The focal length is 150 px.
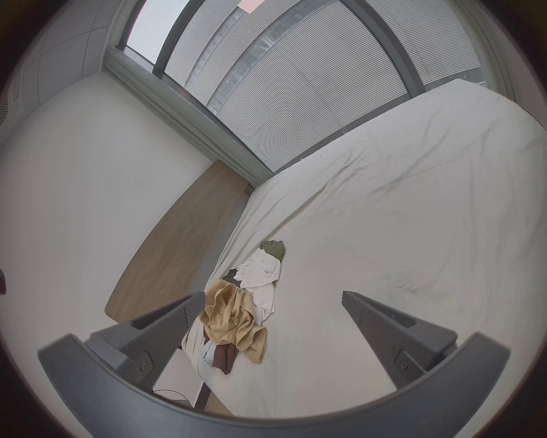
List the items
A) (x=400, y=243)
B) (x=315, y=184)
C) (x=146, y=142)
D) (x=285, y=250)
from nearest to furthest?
1. (x=400, y=243)
2. (x=285, y=250)
3. (x=315, y=184)
4. (x=146, y=142)

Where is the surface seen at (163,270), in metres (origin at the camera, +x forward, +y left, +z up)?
(0.759, 0.677, -0.315)

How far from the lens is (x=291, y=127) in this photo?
106.6 centimetres

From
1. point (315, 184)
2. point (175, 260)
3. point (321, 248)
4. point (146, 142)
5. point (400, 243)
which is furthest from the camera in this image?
point (146, 142)

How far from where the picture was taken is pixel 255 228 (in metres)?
0.87

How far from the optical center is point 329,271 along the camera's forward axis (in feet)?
1.23

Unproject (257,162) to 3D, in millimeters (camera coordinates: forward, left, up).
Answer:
(1271, 140, 513)

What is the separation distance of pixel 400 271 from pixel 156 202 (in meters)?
1.32

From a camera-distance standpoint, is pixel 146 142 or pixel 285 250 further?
pixel 146 142

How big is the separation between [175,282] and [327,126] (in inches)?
60.22

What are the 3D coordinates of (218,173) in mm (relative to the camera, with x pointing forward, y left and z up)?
(1269, 496, 418)

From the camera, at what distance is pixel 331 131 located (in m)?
1.00

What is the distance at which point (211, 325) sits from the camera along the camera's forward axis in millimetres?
421

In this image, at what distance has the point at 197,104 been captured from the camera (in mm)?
1036

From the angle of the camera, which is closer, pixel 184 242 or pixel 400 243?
pixel 400 243

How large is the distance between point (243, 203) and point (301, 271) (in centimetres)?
108.9

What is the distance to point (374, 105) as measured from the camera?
0.74 meters

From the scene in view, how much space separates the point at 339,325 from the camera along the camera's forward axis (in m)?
0.26

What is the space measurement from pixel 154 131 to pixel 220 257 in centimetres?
127.7

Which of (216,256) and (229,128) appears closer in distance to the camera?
(216,256)

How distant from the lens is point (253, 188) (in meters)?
1.49

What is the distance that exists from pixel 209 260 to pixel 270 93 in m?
1.33

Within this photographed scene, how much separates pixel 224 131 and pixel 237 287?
121.2 centimetres
